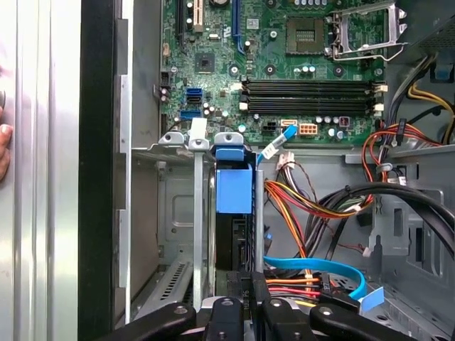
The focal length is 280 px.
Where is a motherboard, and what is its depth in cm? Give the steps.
Location: (250, 65)
Endpoints: (161, 73), (383, 73)
Size in the image = 383 - 161 = 222 px
Actual size ≈ 24.1 cm
Depth = focal length · actual size / size in the image = 280 · 24.1 / 222 = 30.4 cm
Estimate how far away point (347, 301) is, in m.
0.119
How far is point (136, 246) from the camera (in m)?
0.236
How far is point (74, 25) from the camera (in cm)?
32.7
